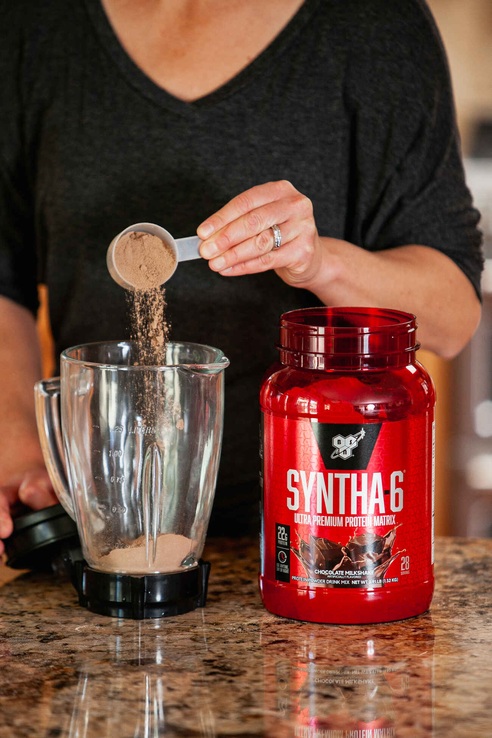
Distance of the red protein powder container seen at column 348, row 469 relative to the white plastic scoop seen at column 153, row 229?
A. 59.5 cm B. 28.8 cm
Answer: B
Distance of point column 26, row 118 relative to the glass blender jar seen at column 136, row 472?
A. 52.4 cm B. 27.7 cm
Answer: A
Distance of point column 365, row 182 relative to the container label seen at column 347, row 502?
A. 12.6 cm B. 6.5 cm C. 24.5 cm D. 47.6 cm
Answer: D
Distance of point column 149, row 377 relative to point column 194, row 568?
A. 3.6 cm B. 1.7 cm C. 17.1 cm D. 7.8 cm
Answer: C
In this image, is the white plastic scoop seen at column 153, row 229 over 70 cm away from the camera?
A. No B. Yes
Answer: B
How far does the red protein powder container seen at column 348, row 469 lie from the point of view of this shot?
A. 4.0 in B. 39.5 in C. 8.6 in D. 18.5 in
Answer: B
